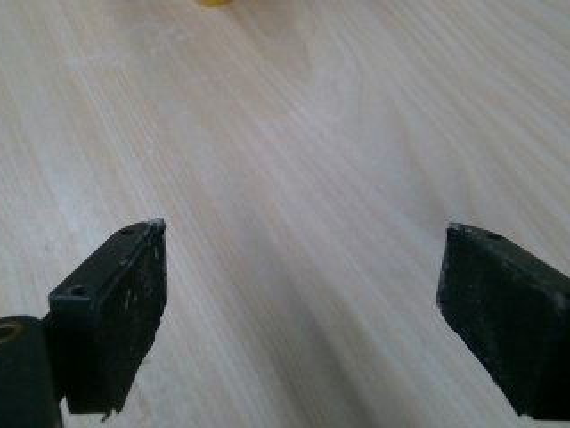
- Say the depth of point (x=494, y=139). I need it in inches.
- 7 inches
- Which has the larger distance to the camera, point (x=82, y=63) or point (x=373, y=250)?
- point (x=82, y=63)
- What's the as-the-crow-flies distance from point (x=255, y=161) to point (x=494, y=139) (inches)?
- 4 inches
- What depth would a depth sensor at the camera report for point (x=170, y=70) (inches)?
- 7 inches
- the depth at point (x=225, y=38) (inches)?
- 8 inches
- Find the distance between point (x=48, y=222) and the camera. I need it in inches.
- 6 inches
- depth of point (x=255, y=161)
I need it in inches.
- 7 inches
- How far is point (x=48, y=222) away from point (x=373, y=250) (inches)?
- 5 inches
